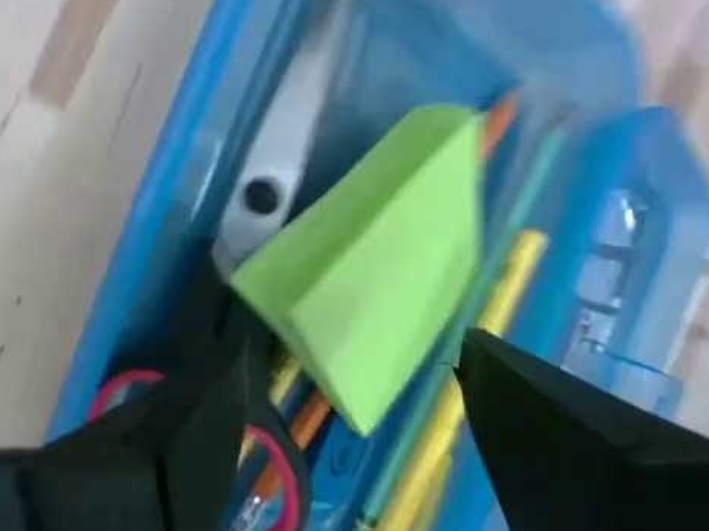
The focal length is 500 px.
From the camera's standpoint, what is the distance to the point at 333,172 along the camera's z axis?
0.151m

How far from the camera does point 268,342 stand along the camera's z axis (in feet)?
0.439

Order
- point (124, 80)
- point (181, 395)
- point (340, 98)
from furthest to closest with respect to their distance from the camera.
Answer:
point (340, 98)
point (124, 80)
point (181, 395)

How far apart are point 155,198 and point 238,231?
2.3 centimetres

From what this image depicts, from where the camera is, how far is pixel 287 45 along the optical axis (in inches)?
5.15

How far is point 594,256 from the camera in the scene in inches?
9.97

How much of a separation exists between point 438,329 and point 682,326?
231mm

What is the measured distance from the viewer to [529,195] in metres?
0.204

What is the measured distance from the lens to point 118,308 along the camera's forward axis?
12.0cm

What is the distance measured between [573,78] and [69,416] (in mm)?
217

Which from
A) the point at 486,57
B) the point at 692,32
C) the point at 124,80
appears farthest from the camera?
the point at 692,32

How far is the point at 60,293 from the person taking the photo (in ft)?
0.373

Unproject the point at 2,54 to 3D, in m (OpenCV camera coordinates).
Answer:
(-0.075, -0.045, 0.098)

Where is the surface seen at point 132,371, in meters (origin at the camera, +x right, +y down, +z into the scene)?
(-0.057, 0.027, 0.122)

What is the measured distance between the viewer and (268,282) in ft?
0.395

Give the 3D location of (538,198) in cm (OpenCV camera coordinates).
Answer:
(7.3, -2.7, 20.6)

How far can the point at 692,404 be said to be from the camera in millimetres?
366

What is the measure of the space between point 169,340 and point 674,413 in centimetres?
35.2

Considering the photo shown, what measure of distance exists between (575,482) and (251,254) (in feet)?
0.290

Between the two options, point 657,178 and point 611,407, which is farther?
point 657,178

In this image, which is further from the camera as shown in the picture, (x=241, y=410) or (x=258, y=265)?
(x=258, y=265)

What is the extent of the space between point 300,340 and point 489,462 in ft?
0.166

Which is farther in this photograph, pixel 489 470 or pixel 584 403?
pixel 489 470
